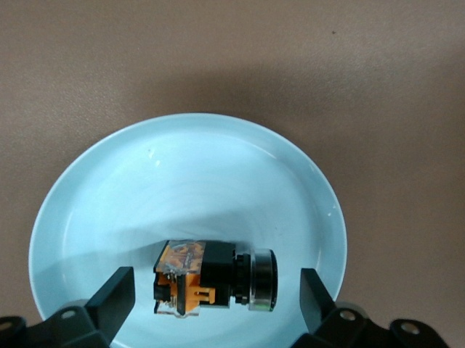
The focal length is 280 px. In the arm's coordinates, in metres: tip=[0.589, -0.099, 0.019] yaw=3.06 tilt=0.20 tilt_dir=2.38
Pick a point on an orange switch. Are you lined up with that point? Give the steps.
Orange switch: at (215, 278)
Where the gripper would land: (217, 283)
Offset right in the image ~ -0.002 m
Offset up in the image ~ 0.012 m
Image right, in the arm's axes = (cos(yaw), sin(yaw)) = (cos(3.06), sin(3.06)) = (-0.997, 0.082)
Image up, in the arm's axes = (-sin(yaw), cos(yaw)) = (-0.082, -0.997)
Move = offset right * image right + offset up * image up = -0.002 * (-0.997, 0.082) + 0.012 * (-0.082, -0.997) = (0.001, -0.012) m
New position = tip + move = (0.589, -0.099) + (0.001, -0.012) = (0.590, -0.111) m
Distance to move = sqrt(0.001**2 + (-0.012)**2) = 0.012 m
Lined up (within 0.02 m)? 0.012 < 0.02, so yes
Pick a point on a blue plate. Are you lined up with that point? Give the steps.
Blue plate: at (95, 196)
Where the gripper would land: (217, 283)
Offset right in the image ~ -0.067 m
Offset up in the image ~ 0.052 m
Image right, in the arm's axes = (cos(yaw), sin(yaw)) = (cos(3.06), sin(3.06)) = (-0.997, 0.082)
Image up, in the arm's axes = (-sin(yaw), cos(yaw)) = (-0.082, -0.997)
Move = offset right * image right + offset up * image up = -0.067 * (-0.997, 0.082) + 0.052 * (-0.082, -0.997) = (0.063, -0.057) m
New position = tip + move = (0.589, -0.099) + (0.063, -0.057) = (0.652, -0.156) m
Distance to move = sqrt(0.063**2 + (-0.057)**2) = 0.085 m
Lined up (within 0.02 m)? 0.085 >= 0.02, so no
